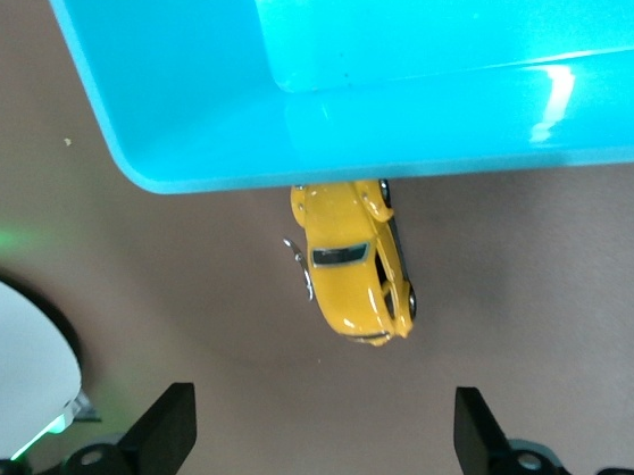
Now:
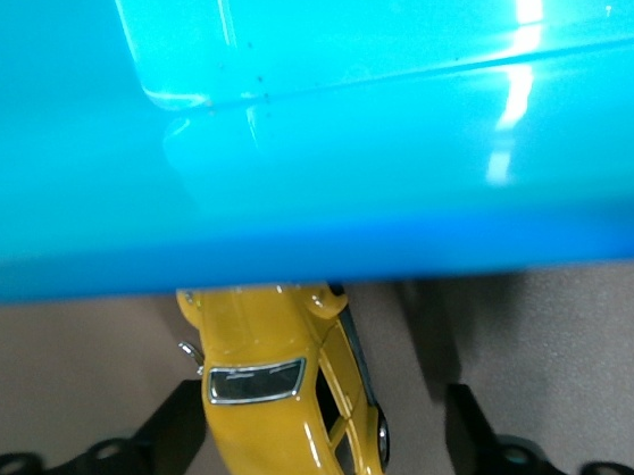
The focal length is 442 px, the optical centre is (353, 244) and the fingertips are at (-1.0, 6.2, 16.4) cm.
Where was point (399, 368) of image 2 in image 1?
[424, 258]
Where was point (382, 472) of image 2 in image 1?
[411, 322]
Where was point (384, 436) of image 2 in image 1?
[413, 302]
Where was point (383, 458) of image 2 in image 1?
[412, 313]
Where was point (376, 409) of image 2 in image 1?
[408, 283]
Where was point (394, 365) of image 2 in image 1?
[421, 255]
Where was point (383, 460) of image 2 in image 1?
[412, 315]
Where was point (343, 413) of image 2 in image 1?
[389, 278]
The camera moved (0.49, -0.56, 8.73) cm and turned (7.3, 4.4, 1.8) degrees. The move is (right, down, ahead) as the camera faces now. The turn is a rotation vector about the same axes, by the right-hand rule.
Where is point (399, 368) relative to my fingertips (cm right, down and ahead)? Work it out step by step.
Match in image 1: (424, 258)
Lens distortion: small
Without the rotation = (424, 258) rotated by (-7.3, -4.4, -1.8) degrees = (391, 313)
Disparity in y = 313 - 368 = -55 px
Pixels from centre = 313 - 244 = 69 px
Depth = (focal length · move down - pixels from centre · move ahead) / disparity = (442 · (-0.56) - 69 · 8.73) / (-55) = (-247.52 - 602.37) / (-55) = -849.89 / (-55) = 15.5 cm
Right of the camera = (x - centre x) · depth / focal length = (399 - 353) · 15.5 / 442 = 1.6 cm
Down from the camera = (y - centre y) · depth / focal length = (368 - 244) · 15.5 / 442 = 4.3 cm
Offset = (right, down, depth) - fingertips = (1.6, 4.3, 15.5) - (-1.0, 6.2, 16.4) = (2.6, -1.9, -0.9) cm
Between the fingers? no
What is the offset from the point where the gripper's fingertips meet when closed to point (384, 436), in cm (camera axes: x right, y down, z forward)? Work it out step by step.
Match in image 1: (413, 302)
Lens distortion: small
Without the rotation = (413, 302) rotated by (-7.3, -4.4, -1.8) degrees = (382, 358)
Disparity in y = 358 - 436 = -78 px
Pixels from centre = 358 - 244 = 114 px
Depth = (focal length · move down - pixels from centre · move ahead) / disparity = (442 · (-0.56) - 114 · 8.73) / (-78) = (-247.52 - 995.22) / (-78) = -1242.74 / (-78) = 15.9 cm
Right of the camera = (x - centre x) · depth / focal length = (384 - 353) · 15.9 / 442 = 1.1 cm
Down from the camera = (y - centre y) · depth / focal length = (436 - 244) · 15.9 / 442 = 6.9 cm
Offset = (right, down, depth) - fingertips = (1.1, 6.9, 15.9) - (-1.0, 6.2, 16.4) = (2.1, 0.7, -0.5) cm
Between the fingers? maybe
